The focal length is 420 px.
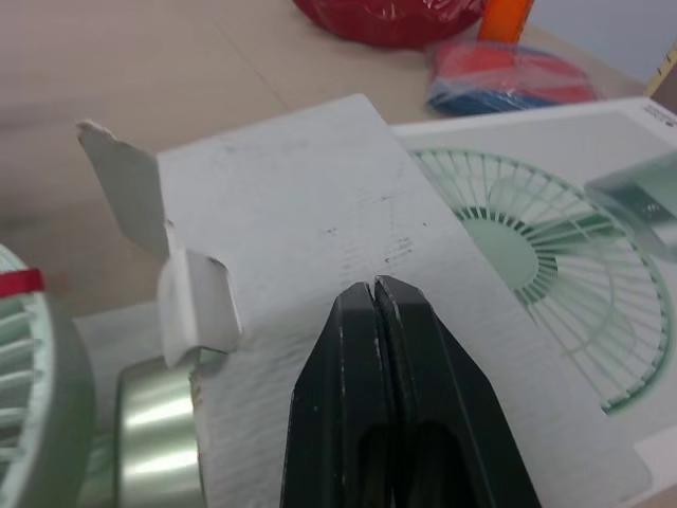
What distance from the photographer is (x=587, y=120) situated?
0.672 feet

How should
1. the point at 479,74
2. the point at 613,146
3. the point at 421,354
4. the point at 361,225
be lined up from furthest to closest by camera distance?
the point at 479,74 > the point at 613,146 > the point at 361,225 > the point at 421,354

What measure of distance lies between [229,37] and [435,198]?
0.38 m

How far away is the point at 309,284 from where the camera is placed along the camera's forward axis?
0.11 m

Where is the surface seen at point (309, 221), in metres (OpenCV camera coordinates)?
(-0.009, -0.011, 0.122)

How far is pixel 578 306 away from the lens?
0.405 ft

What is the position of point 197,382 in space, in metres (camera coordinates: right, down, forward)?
(-0.032, 0.028, 0.091)

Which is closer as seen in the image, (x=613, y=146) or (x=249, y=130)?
(x=249, y=130)

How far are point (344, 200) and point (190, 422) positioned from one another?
0.240ft

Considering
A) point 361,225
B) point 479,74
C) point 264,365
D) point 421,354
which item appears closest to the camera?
point 421,354

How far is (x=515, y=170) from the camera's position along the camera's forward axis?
16.9cm

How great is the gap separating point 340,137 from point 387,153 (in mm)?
18

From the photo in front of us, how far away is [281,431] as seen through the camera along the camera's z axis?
0.08 m

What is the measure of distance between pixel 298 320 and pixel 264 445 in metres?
0.03

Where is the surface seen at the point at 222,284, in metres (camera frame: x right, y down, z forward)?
(-0.031, 0.007, 0.107)

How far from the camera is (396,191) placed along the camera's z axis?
0.426 ft

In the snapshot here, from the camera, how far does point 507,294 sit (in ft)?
0.37

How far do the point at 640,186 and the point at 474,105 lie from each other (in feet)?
0.59

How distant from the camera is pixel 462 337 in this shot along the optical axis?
10.1 centimetres

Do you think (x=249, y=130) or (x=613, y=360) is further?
(x=249, y=130)

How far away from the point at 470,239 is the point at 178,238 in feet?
0.28

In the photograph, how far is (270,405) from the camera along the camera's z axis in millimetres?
87

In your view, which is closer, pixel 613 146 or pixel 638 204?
pixel 638 204
